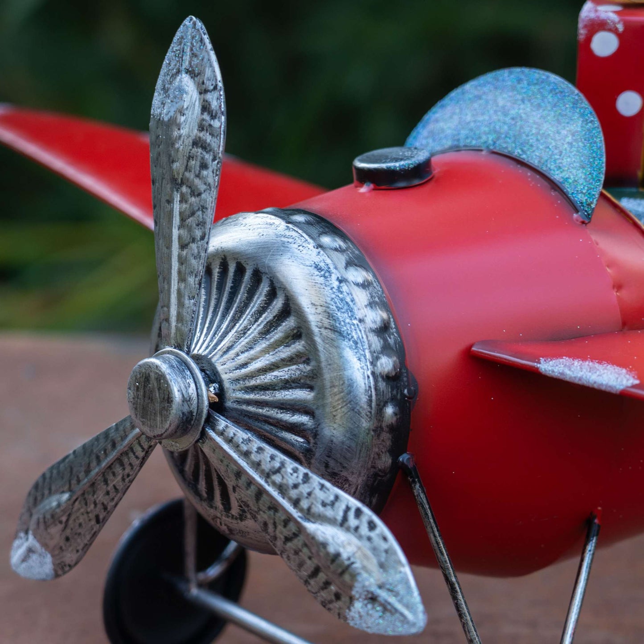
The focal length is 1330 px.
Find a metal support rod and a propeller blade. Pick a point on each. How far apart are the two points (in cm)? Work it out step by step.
Metal support rod: pixel (190, 543), depth: about 41.6 cm
Propeller blade: pixel (186, 174), depth: about 32.0 cm
Gap across the image: about 10.5 cm
Depth gap = 41.6 - 32.0 = 9.6 cm
Distance = sqrt(gap across the image^2 + depth gap^2) = sqrt(10.5^2 + 9.6^2) = 14.2 cm
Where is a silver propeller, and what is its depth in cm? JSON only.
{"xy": [183, 405], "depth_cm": 30.3}
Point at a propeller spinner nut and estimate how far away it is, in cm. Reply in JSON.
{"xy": [167, 398], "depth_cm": 30.4}
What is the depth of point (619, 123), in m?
0.380
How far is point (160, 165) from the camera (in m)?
0.325
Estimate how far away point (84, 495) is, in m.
0.336
